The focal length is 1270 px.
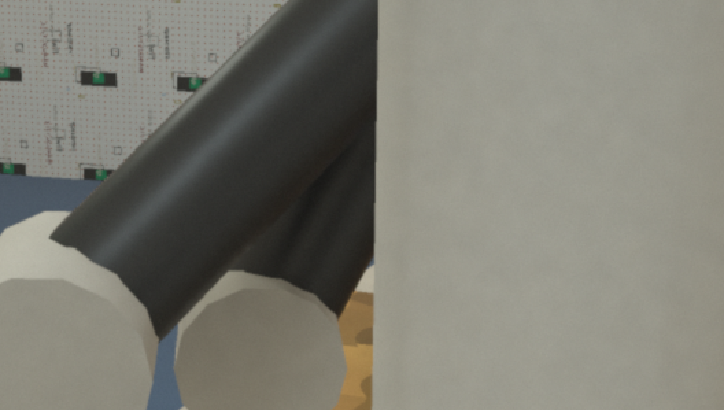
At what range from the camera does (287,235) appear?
57.7 centimetres

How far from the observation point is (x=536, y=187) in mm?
238

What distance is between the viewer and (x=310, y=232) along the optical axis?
574 millimetres

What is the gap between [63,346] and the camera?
0.444m

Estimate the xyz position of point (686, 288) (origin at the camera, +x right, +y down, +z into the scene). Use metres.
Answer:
(0.063, 0.016, 0.249)

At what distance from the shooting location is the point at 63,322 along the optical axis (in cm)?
44.2

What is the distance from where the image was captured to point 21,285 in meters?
0.437

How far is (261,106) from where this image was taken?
49.4cm

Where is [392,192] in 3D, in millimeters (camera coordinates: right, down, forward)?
(6, -3, 263)

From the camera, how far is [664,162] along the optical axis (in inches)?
9.34

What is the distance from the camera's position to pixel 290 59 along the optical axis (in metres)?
0.501

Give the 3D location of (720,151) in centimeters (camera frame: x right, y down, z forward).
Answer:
(6.8, -1.0, 24.4)
